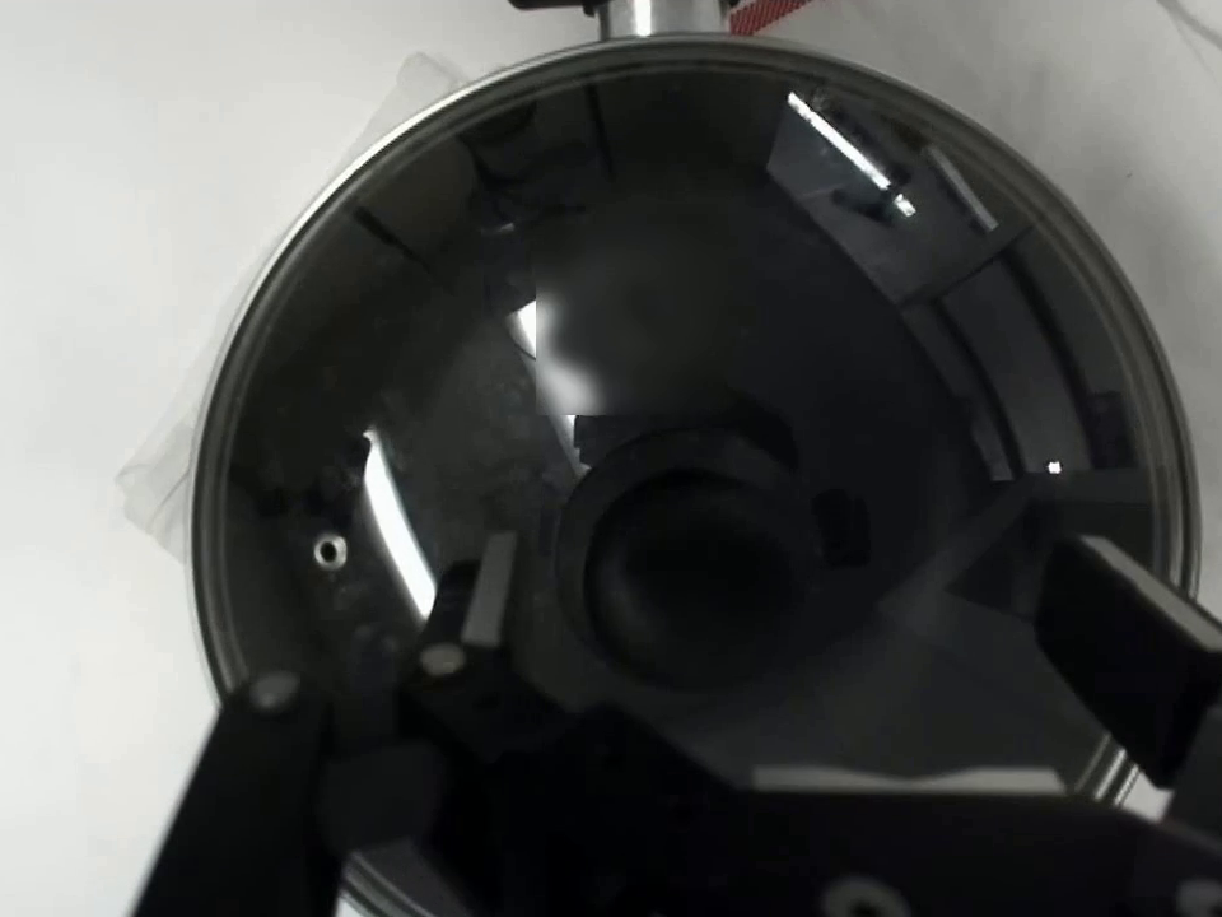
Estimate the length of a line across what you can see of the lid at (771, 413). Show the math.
Actual span: about 25.0 cm
Edge pixels: (228, 351), (1189, 461)
Apparent span = sqrt((1189 - 228)^2 + (461 - 351)^2) = 967 px
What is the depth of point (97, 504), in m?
0.36
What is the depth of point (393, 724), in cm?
11.1
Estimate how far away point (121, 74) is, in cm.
34.6
